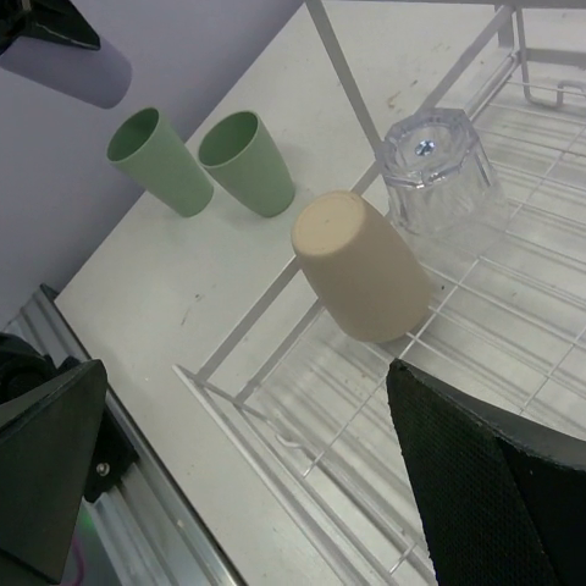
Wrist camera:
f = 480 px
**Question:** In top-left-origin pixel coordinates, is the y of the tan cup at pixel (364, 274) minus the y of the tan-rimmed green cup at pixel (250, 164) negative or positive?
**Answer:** positive

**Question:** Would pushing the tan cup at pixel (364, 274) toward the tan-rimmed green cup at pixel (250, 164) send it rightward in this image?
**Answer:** no

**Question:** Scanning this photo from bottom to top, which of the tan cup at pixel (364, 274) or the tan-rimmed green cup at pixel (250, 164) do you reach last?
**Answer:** the tan-rimmed green cup

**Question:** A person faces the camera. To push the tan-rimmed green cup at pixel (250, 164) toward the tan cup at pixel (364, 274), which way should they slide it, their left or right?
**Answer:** left

